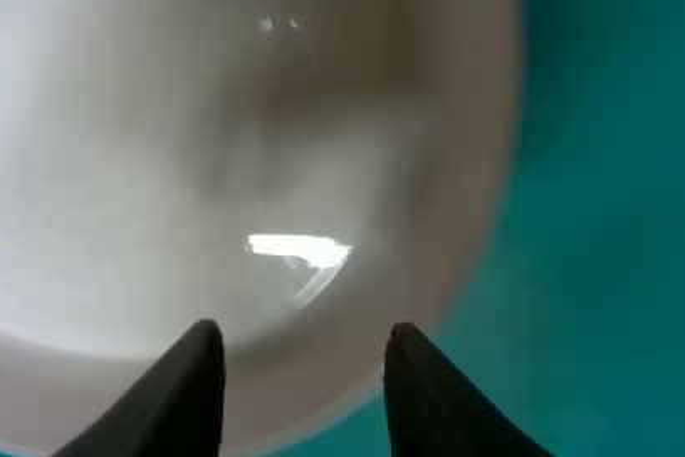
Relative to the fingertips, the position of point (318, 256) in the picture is higher.
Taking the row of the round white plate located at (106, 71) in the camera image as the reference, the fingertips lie below it.
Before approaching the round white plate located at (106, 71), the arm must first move 3.9 centimeters left and 4.1 centimeters up.
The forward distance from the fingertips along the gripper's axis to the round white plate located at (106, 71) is 3.3 centimeters.
